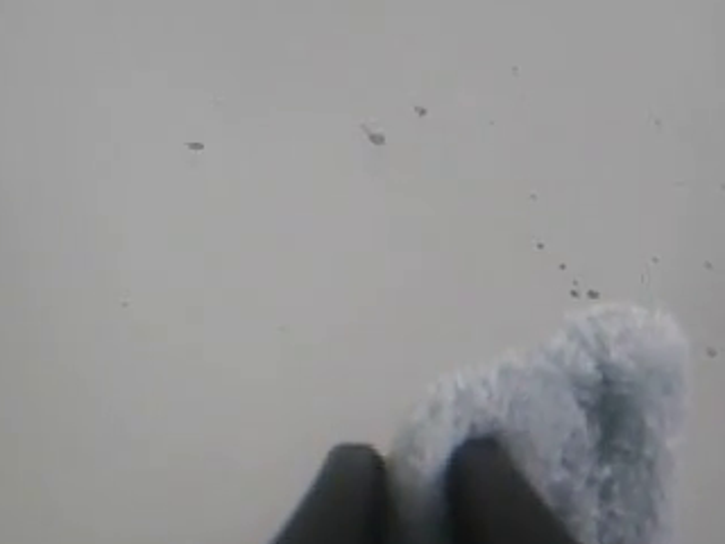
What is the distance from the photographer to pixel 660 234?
587mm

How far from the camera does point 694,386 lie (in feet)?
2.001

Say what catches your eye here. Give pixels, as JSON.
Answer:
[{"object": "towel", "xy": [592, 415]}]

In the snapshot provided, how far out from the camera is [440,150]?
0.586 meters

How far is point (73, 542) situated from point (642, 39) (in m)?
0.433

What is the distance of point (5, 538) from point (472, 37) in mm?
399

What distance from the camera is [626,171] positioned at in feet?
1.903

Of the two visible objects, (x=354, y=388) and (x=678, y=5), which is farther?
(x=354, y=388)

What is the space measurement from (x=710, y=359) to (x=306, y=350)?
0.731ft

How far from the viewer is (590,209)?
588mm

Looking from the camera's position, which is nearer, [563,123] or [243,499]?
[563,123]

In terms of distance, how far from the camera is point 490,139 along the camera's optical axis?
58.2 cm

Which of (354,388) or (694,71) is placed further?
(354,388)

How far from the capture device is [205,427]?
643 millimetres

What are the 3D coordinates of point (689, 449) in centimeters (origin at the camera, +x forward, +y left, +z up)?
(62.1, -18.5, -10.0)

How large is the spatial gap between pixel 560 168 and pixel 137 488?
306 millimetres

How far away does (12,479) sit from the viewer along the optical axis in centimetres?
66.1

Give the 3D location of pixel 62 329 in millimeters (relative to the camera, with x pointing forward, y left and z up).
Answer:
(631, 167, -32)
